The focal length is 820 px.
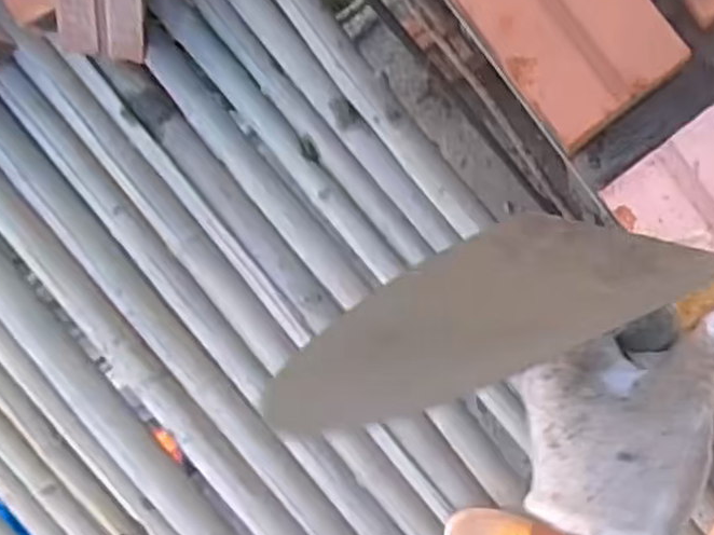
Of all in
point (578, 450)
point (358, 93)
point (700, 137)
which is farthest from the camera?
point (358, 93)

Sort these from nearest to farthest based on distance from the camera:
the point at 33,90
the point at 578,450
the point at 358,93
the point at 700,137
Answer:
1. the point at 578,450
2. the point at 700,137
3. the point at 358,93
4. the point at 33,90

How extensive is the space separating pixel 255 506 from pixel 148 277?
0.333m

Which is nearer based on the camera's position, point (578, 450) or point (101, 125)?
point (578, 450)

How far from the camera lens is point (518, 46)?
0.487m

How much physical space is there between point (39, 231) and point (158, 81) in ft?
0.812

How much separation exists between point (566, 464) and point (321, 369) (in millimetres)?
127

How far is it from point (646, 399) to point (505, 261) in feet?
0.272

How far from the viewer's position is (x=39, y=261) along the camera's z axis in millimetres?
1171

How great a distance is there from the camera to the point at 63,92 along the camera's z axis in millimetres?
1124

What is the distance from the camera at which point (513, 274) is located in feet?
0.899

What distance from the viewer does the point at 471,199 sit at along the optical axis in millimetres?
999

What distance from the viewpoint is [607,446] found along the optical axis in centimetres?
30.0

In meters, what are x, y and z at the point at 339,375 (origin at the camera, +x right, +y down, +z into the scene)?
(-0.004, 0.030, 0.231)

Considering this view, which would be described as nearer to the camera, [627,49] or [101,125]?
[627,49]

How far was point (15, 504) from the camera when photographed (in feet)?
3.996

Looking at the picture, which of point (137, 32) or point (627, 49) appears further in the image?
point (137, 32)

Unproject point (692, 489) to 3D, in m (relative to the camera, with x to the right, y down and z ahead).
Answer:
(0.129, 0.085, 0.296)

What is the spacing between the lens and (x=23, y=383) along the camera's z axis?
120.3cm

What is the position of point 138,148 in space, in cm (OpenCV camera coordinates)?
(-26.5, -14.6, 111.3)

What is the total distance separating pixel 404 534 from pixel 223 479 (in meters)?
0.268

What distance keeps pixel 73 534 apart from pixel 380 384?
1124 mm

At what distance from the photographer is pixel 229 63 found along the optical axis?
1.083 m
